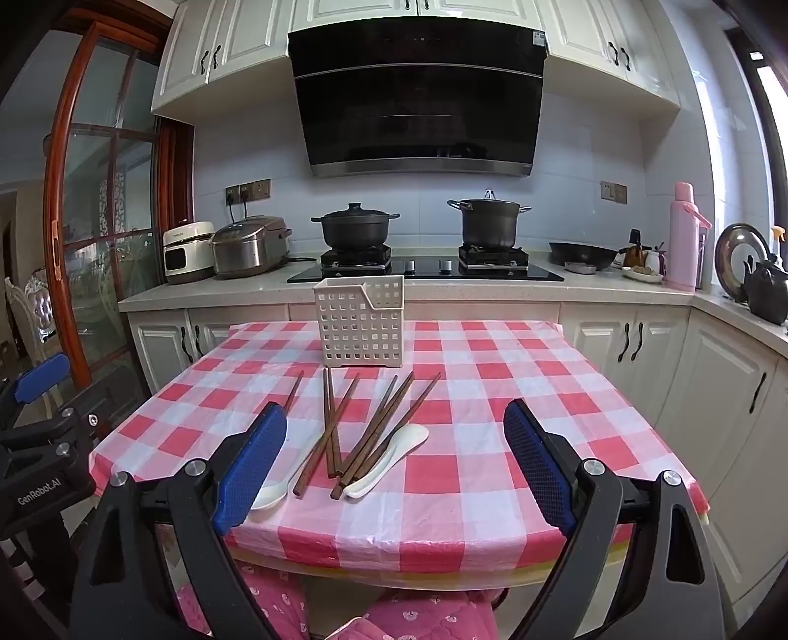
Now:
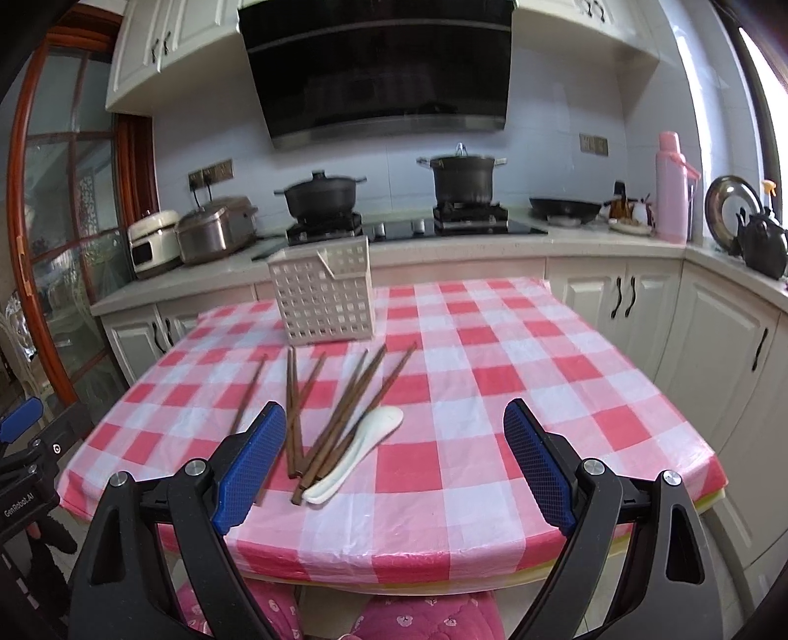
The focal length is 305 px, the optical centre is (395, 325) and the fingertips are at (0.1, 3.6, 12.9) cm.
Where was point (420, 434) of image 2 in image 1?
[443, 449]
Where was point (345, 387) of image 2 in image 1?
[377, 406]
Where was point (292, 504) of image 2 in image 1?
[331, 498]
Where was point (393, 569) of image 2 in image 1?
[416, 556]
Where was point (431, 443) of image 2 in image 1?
[451, 456]
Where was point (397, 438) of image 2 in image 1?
[423, 451]
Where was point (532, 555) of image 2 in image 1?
[532, 552]
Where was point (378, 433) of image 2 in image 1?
[407, 446]
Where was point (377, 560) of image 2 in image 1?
[404, 546]
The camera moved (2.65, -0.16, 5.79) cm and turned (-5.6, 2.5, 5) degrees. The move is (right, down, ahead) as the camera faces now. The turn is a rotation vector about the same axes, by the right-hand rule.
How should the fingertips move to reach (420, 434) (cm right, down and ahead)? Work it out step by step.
Same point in image 1: (443, 449)
Lens distortion: too large to triangulate
Depth by eye ≈ 28.3 cm
Right of the camera ≈ 2.4 cm
Down from the camera ≈ 10.7 cm
From the fingertips = (right, down, depth) - fingertips = (2.4, 10.7, 28.3) - (0.1, 3.6, 12.9) = (2.3, 7.1, 15.4) cm
Is that point where the fingertips would close? no
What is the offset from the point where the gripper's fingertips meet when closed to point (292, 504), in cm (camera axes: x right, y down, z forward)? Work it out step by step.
Same point in image 1: (331, 498)
Lens distortion: too large to triangulate
Depth by eye ≈ 21.5 cm
Right of the camera ≈ -8.7 cm
Down from the camera ≈ 15.2 cm
From the fingertips = (right, down, depth) - fingertips = (-8.7, 15.2, 21.5) - (0.1, 3.6, 12.9) = (-8.8, 11.6, 8.6) cm
Is that point where the fingertips would close? no
